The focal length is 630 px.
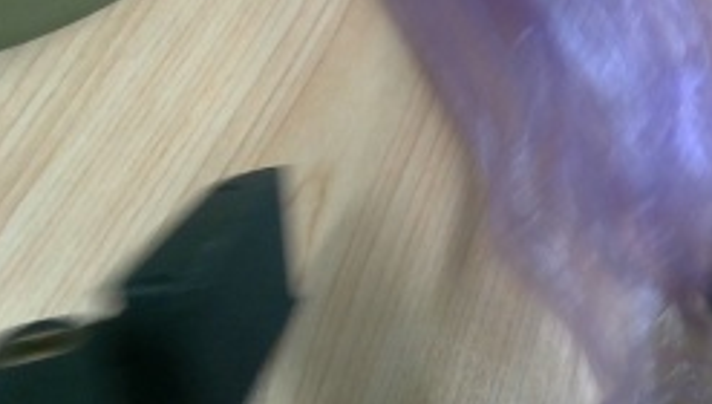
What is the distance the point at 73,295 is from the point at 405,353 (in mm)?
57

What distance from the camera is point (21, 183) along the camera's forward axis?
0.413 feet

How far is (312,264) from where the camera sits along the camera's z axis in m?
0.111

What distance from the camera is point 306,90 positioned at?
0.418 ft

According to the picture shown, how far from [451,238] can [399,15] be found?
52 mm

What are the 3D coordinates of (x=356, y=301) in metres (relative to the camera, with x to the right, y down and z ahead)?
(0.000, 0.017, 0.107)

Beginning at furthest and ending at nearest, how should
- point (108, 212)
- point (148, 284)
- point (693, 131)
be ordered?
point (108, 212)
point (693, 131)
point (148, 284)

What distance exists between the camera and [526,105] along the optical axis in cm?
12.0

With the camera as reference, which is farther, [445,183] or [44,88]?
[44,88]

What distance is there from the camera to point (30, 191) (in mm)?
125

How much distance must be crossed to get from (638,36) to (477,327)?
0.061m

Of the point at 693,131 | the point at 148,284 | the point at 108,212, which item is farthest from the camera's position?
the point at 108,212

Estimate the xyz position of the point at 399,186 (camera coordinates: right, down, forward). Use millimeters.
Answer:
(8, -3, 116)

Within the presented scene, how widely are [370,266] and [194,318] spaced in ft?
0.151

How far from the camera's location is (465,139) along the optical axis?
118mm

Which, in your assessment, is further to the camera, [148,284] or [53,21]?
[53,21]

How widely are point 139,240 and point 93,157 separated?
0.021 meters

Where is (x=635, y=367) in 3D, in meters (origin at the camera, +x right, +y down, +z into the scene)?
(0.045, 0.027, 0.095)

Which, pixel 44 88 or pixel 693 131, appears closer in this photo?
pixel 693 131

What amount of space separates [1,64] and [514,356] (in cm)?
11.8

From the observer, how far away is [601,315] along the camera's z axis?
3.93 inches

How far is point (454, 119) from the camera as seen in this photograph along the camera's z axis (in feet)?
0.395

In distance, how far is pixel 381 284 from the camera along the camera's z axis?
0.108 meters
